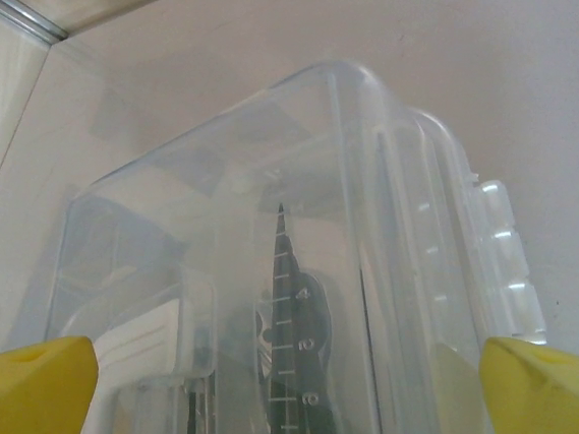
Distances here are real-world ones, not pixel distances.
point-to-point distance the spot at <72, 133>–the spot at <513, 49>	0.500 meters
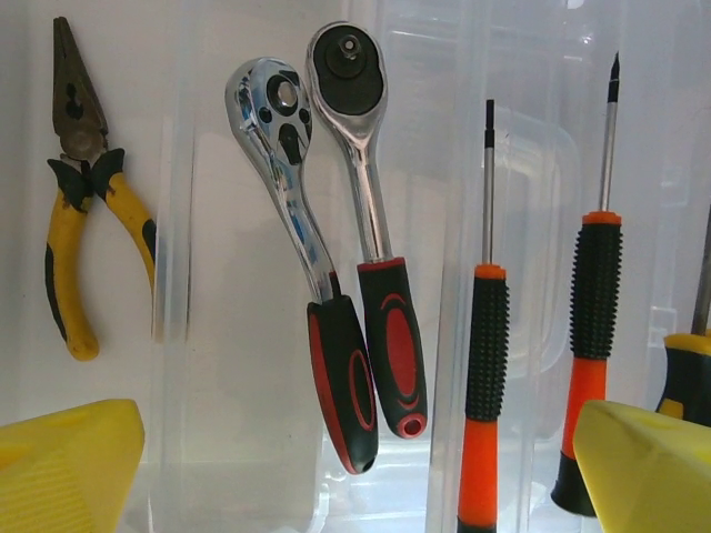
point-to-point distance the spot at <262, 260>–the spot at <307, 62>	0.110 meters
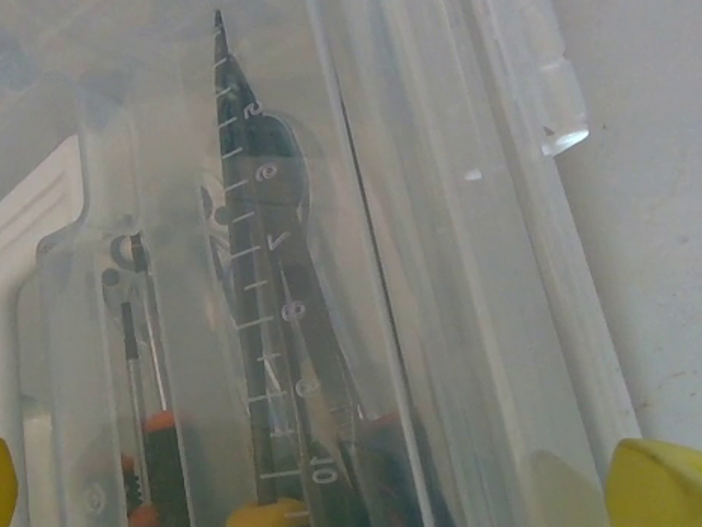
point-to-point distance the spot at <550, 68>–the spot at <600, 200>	0.062 meters
